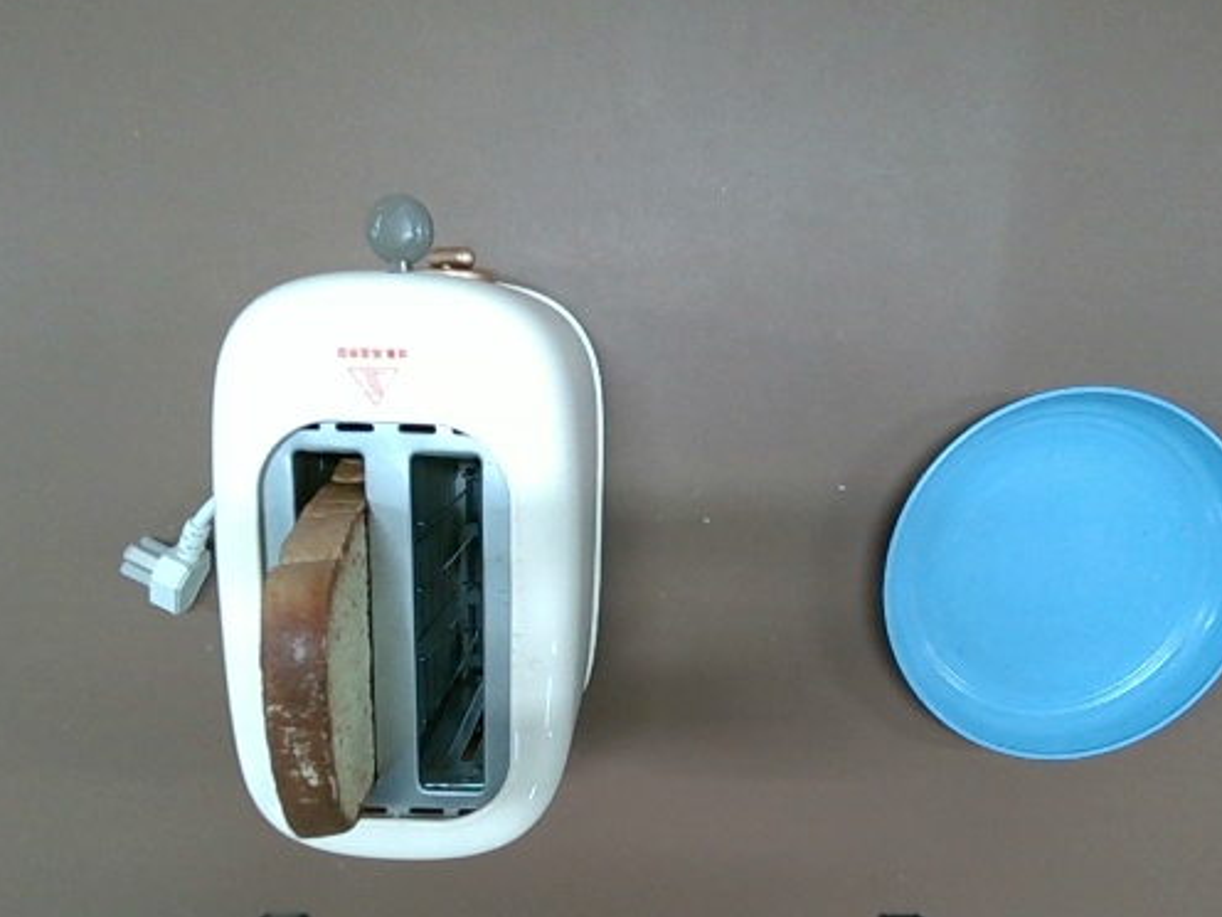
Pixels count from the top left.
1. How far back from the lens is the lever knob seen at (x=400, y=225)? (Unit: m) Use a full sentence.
From where the picture was taken, the lever knob seen at (x=400, y=225) is about 0.336 m away.
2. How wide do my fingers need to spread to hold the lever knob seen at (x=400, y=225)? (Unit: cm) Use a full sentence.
From the image, the width of the lever knob seen at (x=400, y=225) is estimated at 2.5 cm.
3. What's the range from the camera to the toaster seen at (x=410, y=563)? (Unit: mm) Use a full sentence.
The toaster seen at (x=410, y=563) lies at roughly 346 mm from the camera.
